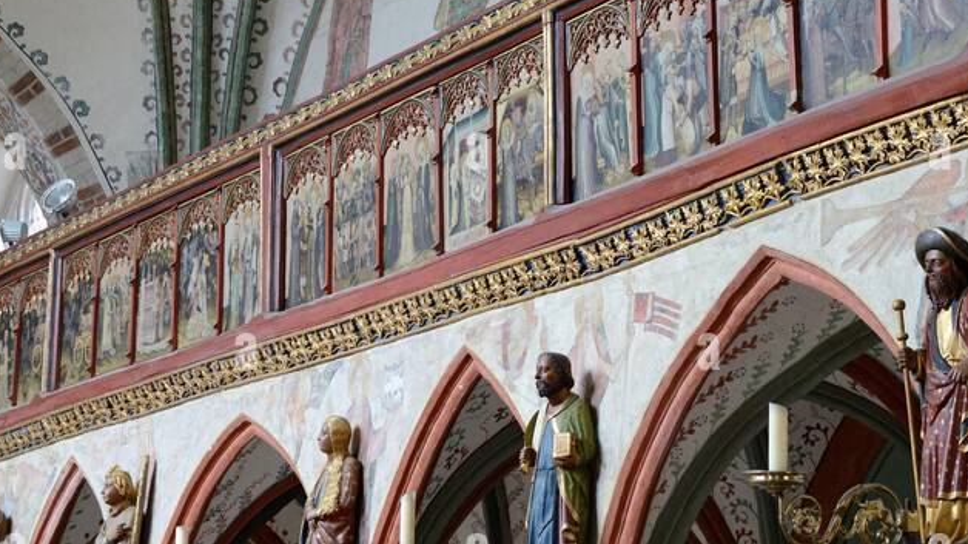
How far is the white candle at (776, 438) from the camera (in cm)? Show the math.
Opposite edges: (778, 402), (777, 474)
Physical size ≈ 25.5 cm
Size in pixels = sqrt((778 - 777)^2 + (474 - 402)^2) = 72 px
Focal length ≈ 2410 px
Distance = focal length * physical size / size in pixels = 2410 * 25.5 / 72 = 853.5 cm
